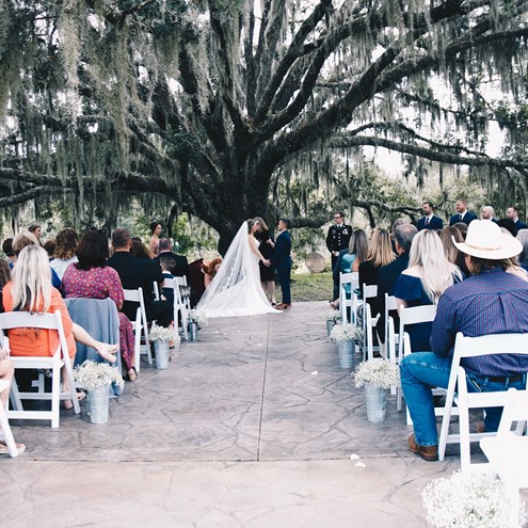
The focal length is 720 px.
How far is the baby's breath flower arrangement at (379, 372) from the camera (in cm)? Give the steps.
Opposite edges: (353, 372), (399, 376)
Actual span ≈ 30.3 cm
Span in pixels = √((399 − 353)² + (376 − 372)²) = 46 px
Distance from the camera = focal length × actual span / span in pixels = 720 × 30.3 / 46 = 474.3 cm
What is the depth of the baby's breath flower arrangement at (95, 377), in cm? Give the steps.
Opposite edges: (74, 380), (119, 370)
Actual span ≈ 31.1 cm
Span in pixels = √((119 − 74)² + (380 − 370)²) = 46 px
Distance from the camera = focal length × actual span / span in pixels = 720 × 31.1 / 46 = 486.8 cm
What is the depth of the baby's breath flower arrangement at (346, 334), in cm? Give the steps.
Opposite edges: (329, 333), (363, 333)
Actual span ≈ 31.0 cm
Span in pixels = 363 − 329 = 34 px
Distance from the camera = focal length × actual span / span in pixels = 720 × 31.0 / 34 = 656.5 cm
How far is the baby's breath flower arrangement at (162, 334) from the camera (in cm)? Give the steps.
Opposite edges: (149, 330), (180, 339)
Actual span ≈ 31.5 cm
Span in pixels = √((180 − 149)² + (339 − 330)²) = 32 px
Distance from the camera = focal length × actual span / span in pixels = 720 × 31.5 / 32 = 708.8 cm
